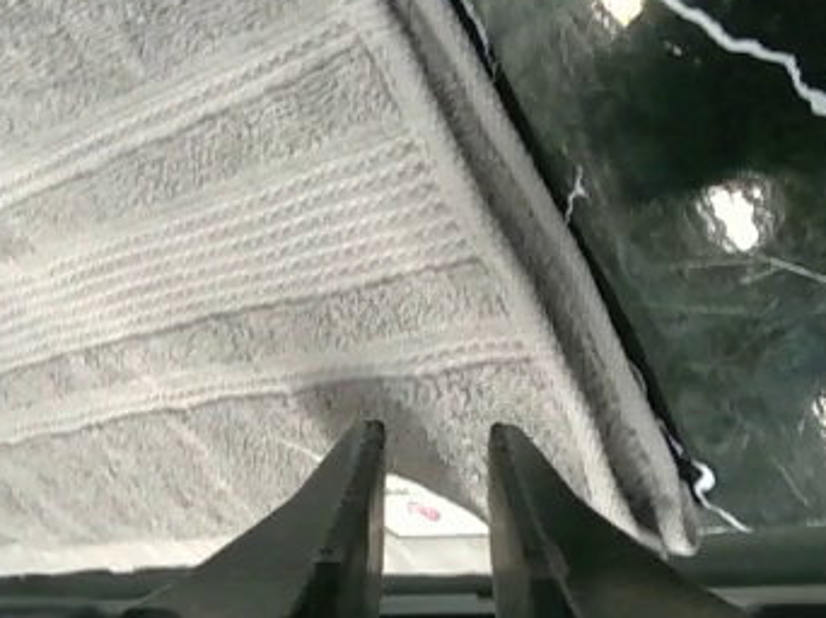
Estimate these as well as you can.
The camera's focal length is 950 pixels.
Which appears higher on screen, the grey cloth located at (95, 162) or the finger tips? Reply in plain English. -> In the image, the grey cloth located at (95, 162) appears higher than the finger tips.
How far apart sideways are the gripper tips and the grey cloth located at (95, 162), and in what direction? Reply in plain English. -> My estimate is 8 centimetres to the left.
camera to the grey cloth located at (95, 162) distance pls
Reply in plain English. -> The depth is 21 centimetres.
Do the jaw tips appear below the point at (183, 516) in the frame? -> No.
